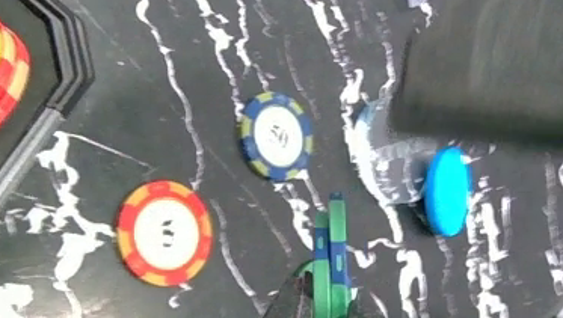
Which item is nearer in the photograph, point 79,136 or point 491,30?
point 491,30

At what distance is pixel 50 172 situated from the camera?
0.747 feet

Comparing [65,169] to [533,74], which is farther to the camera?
[65,169]

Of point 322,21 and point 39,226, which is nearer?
point 39,226

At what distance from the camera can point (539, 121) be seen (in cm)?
10.4

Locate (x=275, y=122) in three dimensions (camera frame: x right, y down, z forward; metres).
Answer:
(-0.002, -0.016, 0.294)

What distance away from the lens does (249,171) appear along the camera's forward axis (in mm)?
284

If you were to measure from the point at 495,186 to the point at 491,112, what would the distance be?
0.332 meters

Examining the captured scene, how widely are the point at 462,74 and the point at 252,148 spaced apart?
183 millimetres

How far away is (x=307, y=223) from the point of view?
0.991 ft

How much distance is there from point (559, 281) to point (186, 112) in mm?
331

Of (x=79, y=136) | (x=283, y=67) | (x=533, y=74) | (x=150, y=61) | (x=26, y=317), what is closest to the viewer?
(x=533, y=74)

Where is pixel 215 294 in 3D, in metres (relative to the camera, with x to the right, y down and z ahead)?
(-0.027, 0.055, 0.264)

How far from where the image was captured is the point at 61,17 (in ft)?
0.602

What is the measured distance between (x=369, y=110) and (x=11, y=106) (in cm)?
21.0

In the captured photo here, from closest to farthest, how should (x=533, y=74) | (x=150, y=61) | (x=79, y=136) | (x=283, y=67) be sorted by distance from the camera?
(x=533, y=74) → (x=79, y=136) → (x=150, y=61) → (x=283, y=67)

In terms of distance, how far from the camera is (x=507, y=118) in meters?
0.105

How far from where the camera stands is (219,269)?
0.267 m

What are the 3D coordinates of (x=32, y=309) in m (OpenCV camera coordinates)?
(-0.081, 0.049, 0.216)

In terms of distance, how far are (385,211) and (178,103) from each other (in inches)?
5.13

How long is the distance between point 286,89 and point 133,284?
0.116 metres

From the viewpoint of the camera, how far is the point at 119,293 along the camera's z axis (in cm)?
23.7

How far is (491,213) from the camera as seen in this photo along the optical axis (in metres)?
0.410
